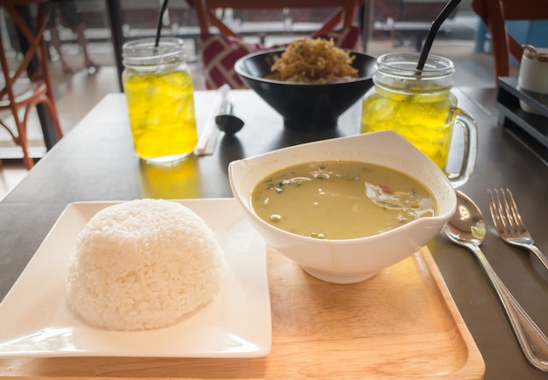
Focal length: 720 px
<question>how far between the fried crispy noodle at (313, 63) and the black bowl at (305, 94)</question>
<answer>Roughly 0.065 m in a straight line.</answer>
<question>Distance of the black bowl from the lens?</question>
<answer>The camera is 0.873 m from the black bowl.</answer>
<question>Depth estimate for the fried crispy noodle, please.</question>
<answer>I'd say 0.916 m.</answer>
<question>Estimate depth: point (432, 224).</question>
<answer>Estimated at 0.598 m.</answer>
<question>Give me the range from the camera to point (383, 222).</question>
<answer>Approximately 0.653 m.</answer>
<question>I'd like the distance from the camera to point (290, 307).</question>
<answer>0.637 m or so.</answer>
<question>Can you measure point (364, 162) to point (290, 307)?</question>
<answer>Roughly 0.178 m in a straight line.</answer>
